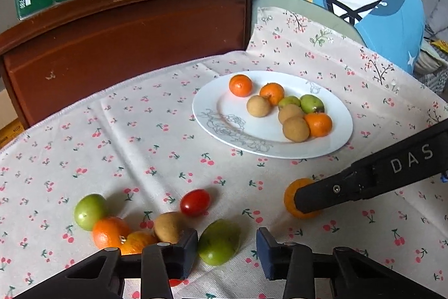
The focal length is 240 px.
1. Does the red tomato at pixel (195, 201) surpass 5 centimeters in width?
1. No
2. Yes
1
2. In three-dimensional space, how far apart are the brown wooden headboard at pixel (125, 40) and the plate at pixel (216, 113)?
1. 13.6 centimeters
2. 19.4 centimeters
2
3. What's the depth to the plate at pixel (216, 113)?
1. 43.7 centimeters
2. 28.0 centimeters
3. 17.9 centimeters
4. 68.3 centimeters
2
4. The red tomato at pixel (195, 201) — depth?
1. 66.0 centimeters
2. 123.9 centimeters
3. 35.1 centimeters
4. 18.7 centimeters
4
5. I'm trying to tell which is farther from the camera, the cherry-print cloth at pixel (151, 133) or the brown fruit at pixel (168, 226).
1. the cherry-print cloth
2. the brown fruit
1
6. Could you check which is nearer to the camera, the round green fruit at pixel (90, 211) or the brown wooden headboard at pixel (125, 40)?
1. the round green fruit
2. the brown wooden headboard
1
